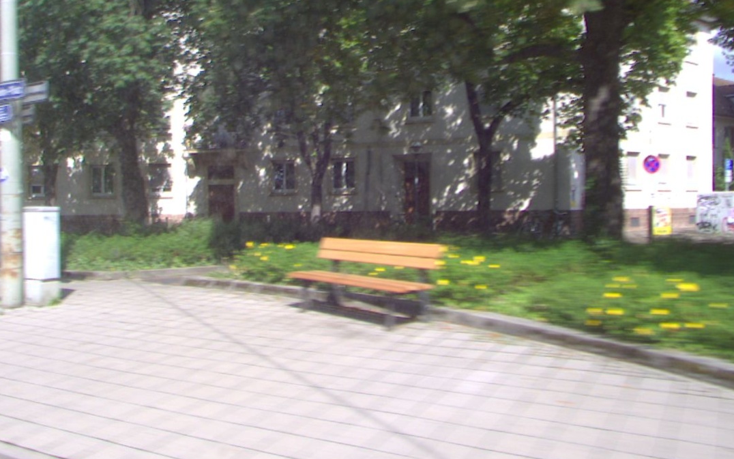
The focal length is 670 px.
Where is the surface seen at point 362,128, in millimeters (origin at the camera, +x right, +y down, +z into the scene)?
(-231, -4517, 31022)

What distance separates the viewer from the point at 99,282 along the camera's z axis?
447 inches

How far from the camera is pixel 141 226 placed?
47.8 feet

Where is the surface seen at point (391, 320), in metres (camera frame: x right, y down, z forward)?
(0.25, 0.95, 7.39)

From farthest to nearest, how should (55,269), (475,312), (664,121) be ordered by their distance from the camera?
(664,121) → (55,269) → (475,312)

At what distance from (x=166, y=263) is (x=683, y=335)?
368 inches

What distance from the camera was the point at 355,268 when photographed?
904 cm

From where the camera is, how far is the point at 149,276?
1190 cm

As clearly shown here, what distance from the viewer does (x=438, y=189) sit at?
2982 cm

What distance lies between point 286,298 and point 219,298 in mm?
1020

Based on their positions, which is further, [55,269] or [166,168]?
[166,168]

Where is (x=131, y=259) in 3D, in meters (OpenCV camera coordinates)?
(-4.34, 0.54, 12.10)

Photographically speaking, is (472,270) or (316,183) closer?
(472,270)

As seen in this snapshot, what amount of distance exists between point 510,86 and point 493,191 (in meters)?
4.91

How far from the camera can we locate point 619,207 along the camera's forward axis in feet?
37.3

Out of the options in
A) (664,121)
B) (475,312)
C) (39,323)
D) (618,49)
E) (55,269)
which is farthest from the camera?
(664,121)

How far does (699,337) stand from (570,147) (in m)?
22.7

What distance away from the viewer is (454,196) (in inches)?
1164

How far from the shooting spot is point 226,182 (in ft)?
107

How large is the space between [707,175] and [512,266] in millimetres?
30780

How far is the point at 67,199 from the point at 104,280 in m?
23.7

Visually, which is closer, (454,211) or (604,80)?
(604,80)

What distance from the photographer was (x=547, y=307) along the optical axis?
6.88 m
